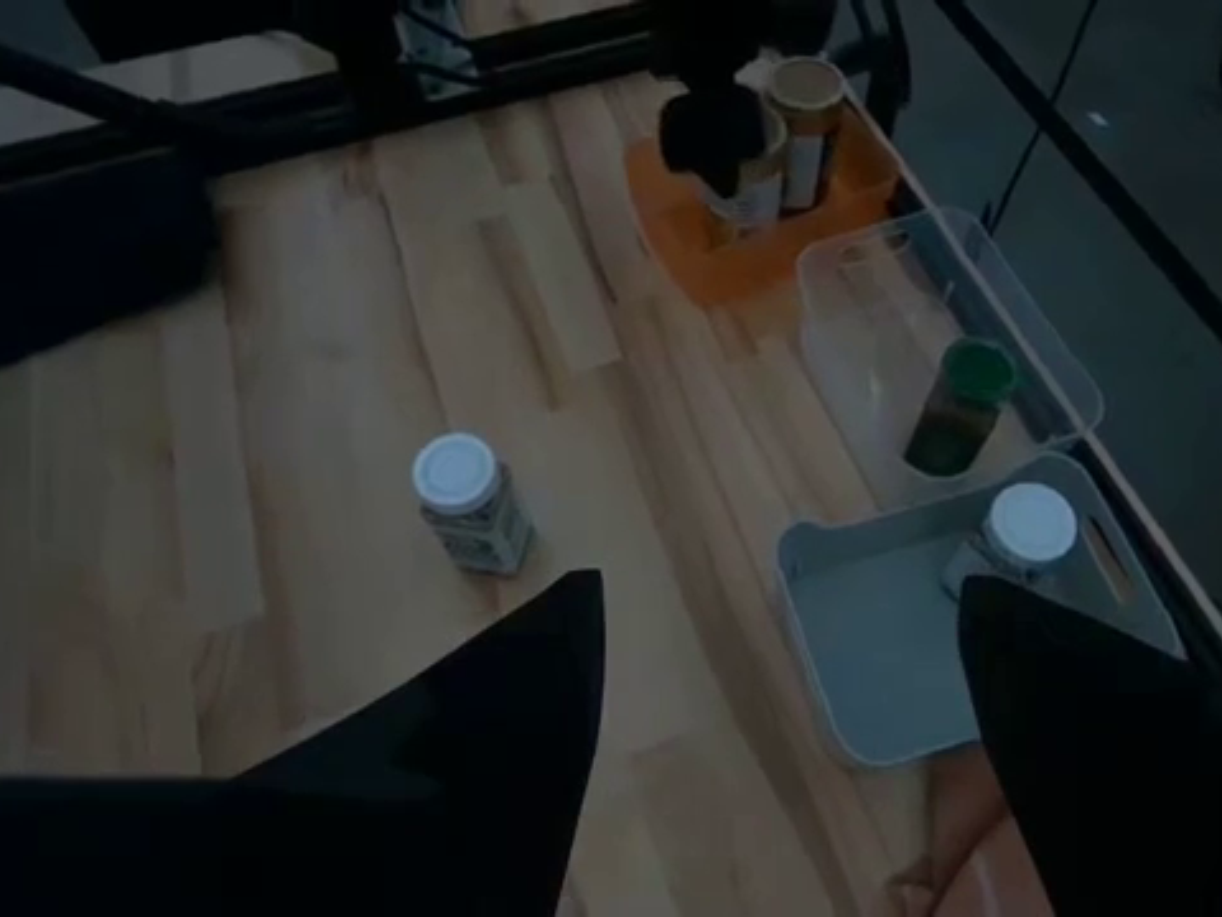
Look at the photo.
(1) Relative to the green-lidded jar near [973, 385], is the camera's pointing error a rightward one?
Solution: No.
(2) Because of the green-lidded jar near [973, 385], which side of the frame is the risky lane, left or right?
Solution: Right.
